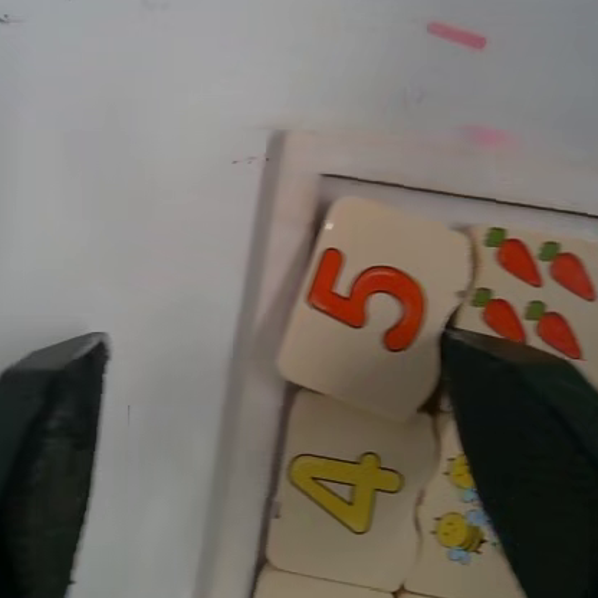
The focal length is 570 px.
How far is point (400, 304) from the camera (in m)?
0.11
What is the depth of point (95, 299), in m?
0.12
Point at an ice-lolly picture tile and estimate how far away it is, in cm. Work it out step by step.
Position in the image: (390, 272)
Endpoints: (346, 401), (409, 214)
Size in pixels = √((409 - 346)² + (401 - 214)²) = 197 px
True size ≈ 3.8 cm
Distance from the camera = focal length × true size / size in pixels = 570 × 3.8 / 197 = 11.0 cm
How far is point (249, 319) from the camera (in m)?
0.11
